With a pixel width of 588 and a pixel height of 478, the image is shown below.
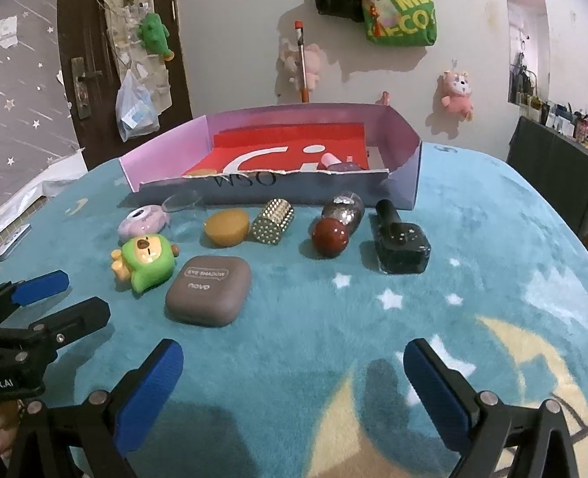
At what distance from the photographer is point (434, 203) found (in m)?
0.242

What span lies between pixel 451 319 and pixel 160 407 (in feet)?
0.504

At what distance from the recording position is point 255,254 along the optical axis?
0.198 meters

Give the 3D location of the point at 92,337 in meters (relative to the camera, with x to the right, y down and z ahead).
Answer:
(-0.143, 0.065, 0.140)

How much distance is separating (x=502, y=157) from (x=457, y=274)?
1500mm

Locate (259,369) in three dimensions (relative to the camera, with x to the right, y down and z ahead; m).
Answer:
(-0.017, 0.065, 0.122)

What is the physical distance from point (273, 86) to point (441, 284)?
1.360m

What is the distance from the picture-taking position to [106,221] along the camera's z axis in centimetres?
28.3

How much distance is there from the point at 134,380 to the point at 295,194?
0.201 metres

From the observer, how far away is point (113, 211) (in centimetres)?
30.4

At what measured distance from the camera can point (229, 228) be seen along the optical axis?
7.99 inches

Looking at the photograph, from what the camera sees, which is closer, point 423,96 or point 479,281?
point 479,281

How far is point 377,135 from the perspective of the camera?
394 millimetres

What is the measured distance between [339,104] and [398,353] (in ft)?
1.221

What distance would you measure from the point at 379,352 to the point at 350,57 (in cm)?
133.9

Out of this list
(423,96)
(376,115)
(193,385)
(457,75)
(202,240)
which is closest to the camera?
(193,385)

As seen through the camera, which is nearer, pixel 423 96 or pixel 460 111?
pixel 460 111

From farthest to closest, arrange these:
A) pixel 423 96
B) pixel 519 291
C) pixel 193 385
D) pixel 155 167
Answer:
pixel 423 96 > pixel 155 167 > pixel 519 291 > pixel 193 385

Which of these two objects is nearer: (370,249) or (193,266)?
(193,266)

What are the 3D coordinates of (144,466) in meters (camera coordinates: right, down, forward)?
(-0.070, 0.103, 0.075)

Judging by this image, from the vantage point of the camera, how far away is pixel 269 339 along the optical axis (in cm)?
13.7

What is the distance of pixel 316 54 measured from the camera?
104.5cm

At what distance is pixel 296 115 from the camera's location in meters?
0.402
